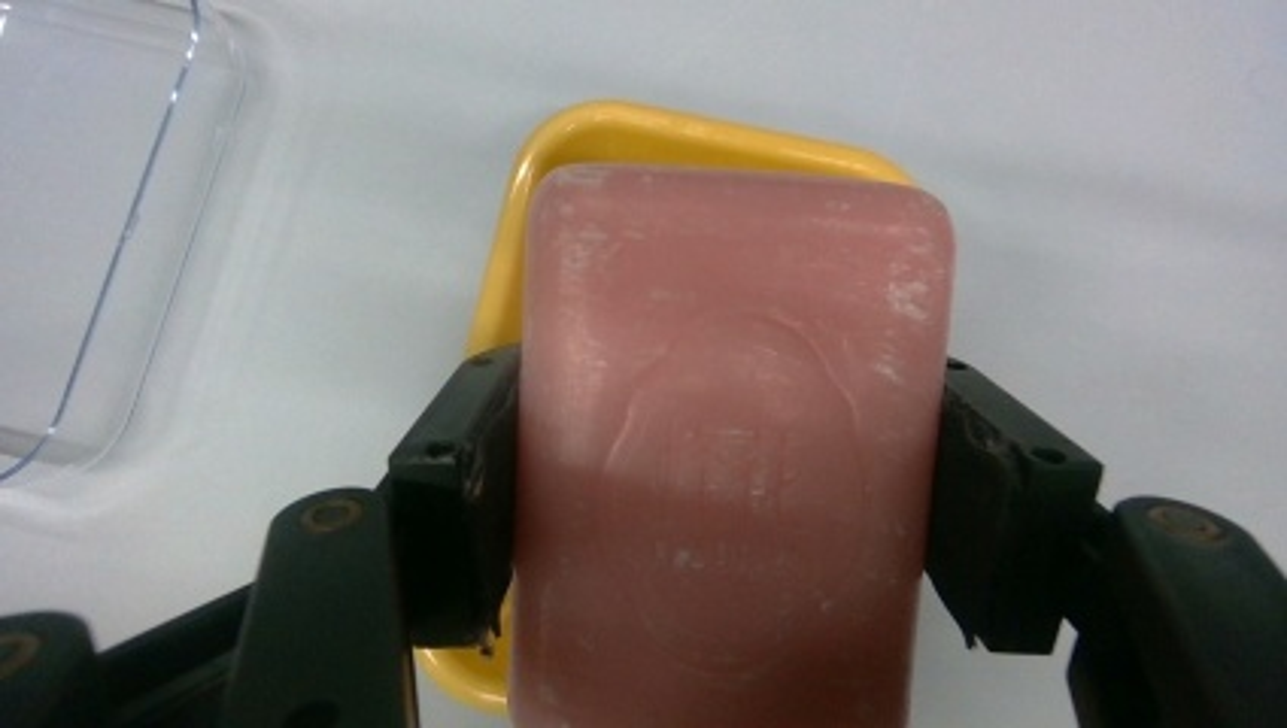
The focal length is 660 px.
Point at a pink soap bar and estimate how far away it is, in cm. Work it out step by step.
Pixel: (736, 329)
Edges: (520, 442), (929, 465)
Size in pixels = sqrt((929 - 520)^2 + (465 - 442)^2) = 410 px
Actual size: about 4.4 cm
Depth = focal length * actual size / size in pixels = 660 * 4.4 / 410 = 7.1 cm
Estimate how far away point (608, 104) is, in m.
0.144
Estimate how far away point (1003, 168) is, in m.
0.180
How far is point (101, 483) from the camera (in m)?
0.170
